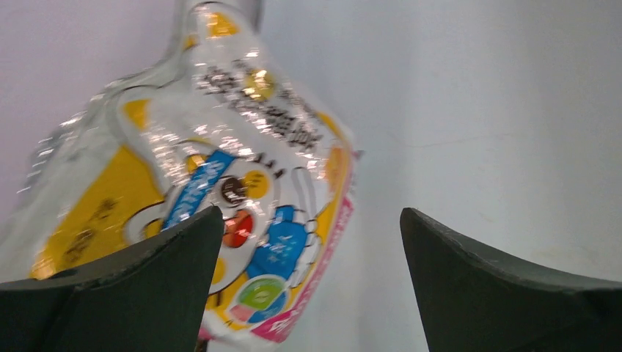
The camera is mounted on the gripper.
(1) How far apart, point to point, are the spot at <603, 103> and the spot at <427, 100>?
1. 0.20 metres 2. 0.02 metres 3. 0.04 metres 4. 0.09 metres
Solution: 1
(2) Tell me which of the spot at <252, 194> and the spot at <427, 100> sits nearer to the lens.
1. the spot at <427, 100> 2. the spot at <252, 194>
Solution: 2
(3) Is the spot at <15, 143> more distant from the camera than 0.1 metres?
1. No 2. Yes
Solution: 2
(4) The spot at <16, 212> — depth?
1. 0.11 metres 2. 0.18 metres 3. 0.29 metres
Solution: 2
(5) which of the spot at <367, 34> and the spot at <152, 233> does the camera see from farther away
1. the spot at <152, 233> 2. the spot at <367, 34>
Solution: 2
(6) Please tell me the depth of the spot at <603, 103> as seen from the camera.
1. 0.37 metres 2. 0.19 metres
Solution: 1
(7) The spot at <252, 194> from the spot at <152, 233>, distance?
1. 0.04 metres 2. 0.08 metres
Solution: 2
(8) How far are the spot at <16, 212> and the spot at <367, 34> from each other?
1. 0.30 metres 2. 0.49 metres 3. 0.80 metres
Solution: 2
